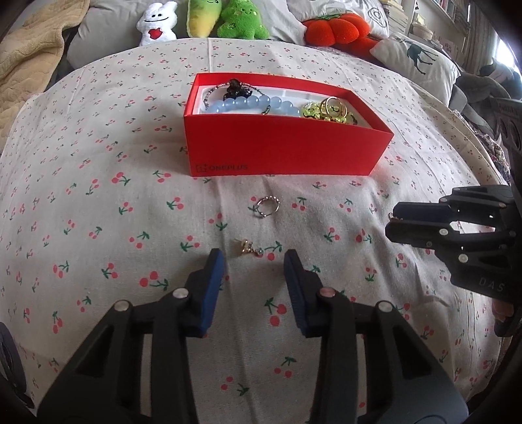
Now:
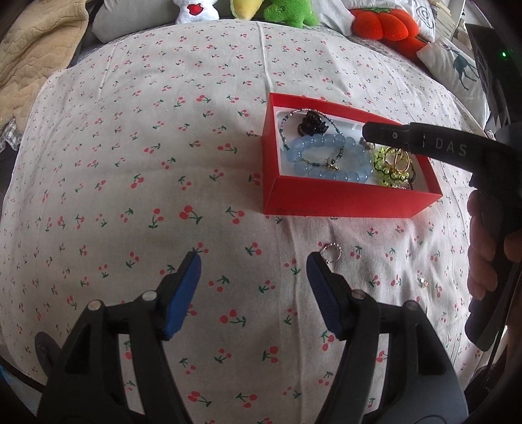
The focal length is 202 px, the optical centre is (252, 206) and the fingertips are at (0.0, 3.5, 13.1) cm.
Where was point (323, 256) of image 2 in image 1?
[259, 211]
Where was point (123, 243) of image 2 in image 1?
[65, 212]
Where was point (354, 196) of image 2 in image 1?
[281, 136]
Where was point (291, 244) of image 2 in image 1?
[218, 198]
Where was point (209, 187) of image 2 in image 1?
[142, 158]
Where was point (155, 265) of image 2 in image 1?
[86, 229]
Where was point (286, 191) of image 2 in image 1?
[200, 136]
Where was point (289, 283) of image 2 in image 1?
[215, 241]
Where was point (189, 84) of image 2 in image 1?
[141, 90]
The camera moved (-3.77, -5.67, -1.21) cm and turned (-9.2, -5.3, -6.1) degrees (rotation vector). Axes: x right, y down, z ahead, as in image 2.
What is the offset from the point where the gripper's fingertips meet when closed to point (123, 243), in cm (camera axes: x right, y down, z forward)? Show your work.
In image 1: (65, 212)
Lens distortion: too large to triangulate
Estimated depth: about 13.0 cm
Right of the camera: about -9.8 cm
Down from the camera: about 2.8 cm
Offset = (right, down, depth) - fingertips = (-9.8, 2.8, 13.0) - (0.0, 3.5, 13.1) = (-9.8, -0.7, -0.1) cm
Between the fingers? no
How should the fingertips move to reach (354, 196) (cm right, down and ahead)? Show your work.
In image 1: (281, 136)
Lens distortion: small
Without the rotation = (281, 136) rotated by (9.2, 5.3, 6.1) degrees = (313, 100)
Disparity in y = 100 - 196 = -96 px
Pixels from centre = 100 - 206 = -106 px
Depth = (focal length * move down - pixels from centre * move ahead) / disparity = (202 * (-5.67) - (-106) * (-1.21)) / (-96) = (-1145.34 - 128.26) / (-96) = -1273.6 / (-96) = 13.3 cm
Right of the camera: about 7.4 cm
Down from the camera: about -0.7 cm
Offset = (right, down, depth) - fingertips = (7.4, -0.7, 13.3) - (0.0, 3.5, 13.1) = (7.4, -4.2, 0.2) cm
Between the fingers? no
